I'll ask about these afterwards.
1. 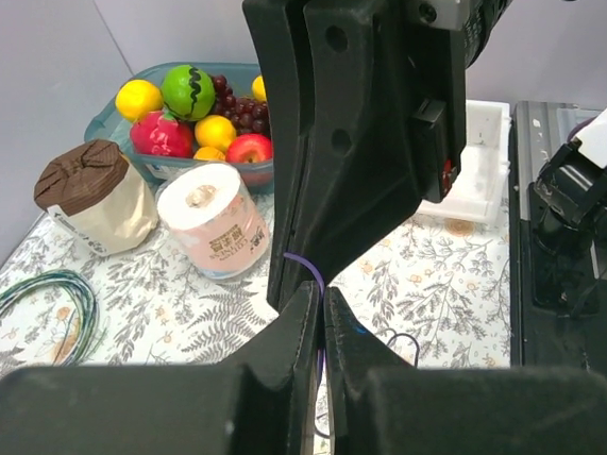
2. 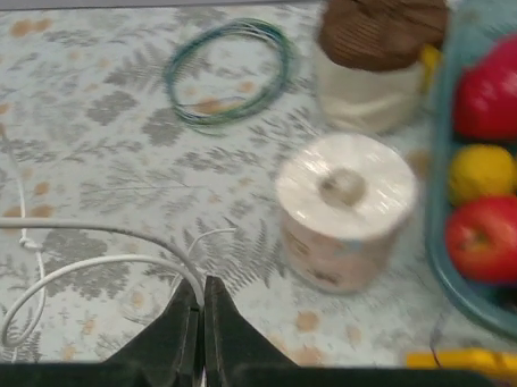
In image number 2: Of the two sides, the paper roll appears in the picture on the right.
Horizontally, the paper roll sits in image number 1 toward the left.
